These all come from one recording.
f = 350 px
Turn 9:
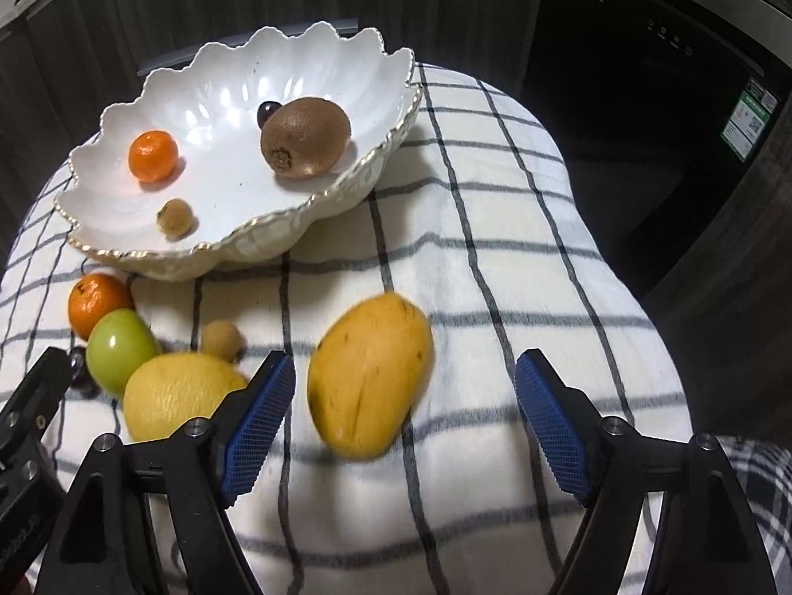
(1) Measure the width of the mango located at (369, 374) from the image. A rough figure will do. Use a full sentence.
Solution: The width across the mango located at (369, 374) works out to 2 inches.
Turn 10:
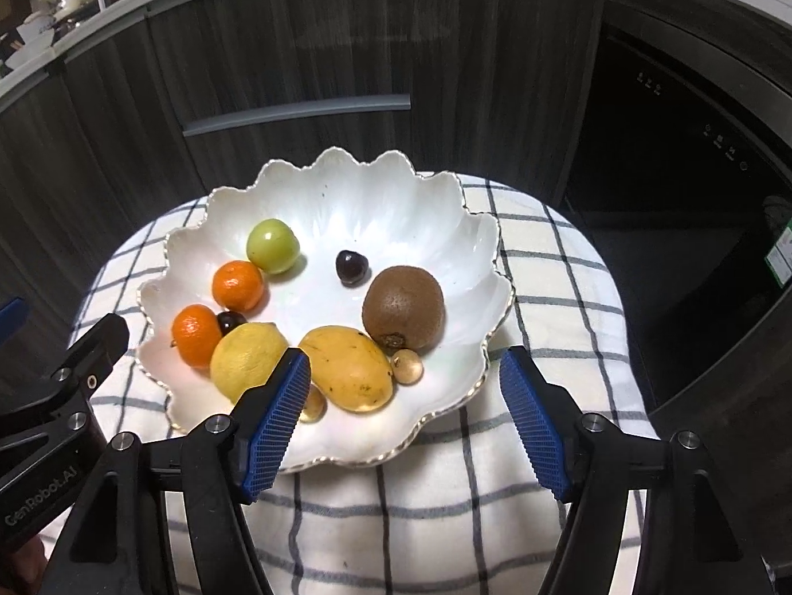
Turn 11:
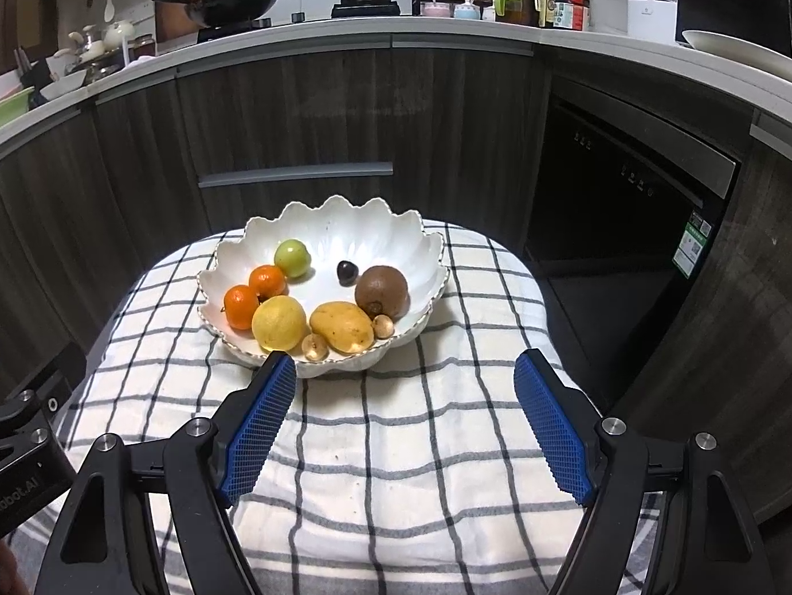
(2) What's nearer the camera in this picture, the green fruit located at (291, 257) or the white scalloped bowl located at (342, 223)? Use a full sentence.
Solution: Between the green fruit located at (291, 257) and the white scalloped bowl located at (342, 223), the one more in the foreground is the green fruit.
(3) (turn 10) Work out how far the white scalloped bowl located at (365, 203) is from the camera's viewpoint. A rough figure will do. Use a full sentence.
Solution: The estimated depth of the white scalloped bowl located at (365, 203) from the camera is 14 inches.
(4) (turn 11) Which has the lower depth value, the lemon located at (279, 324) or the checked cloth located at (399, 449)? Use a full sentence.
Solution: The lemon located at (279, 324) and the checked cloth located at (399, 449) differ in depth, and the closer of them is the checked cloth.
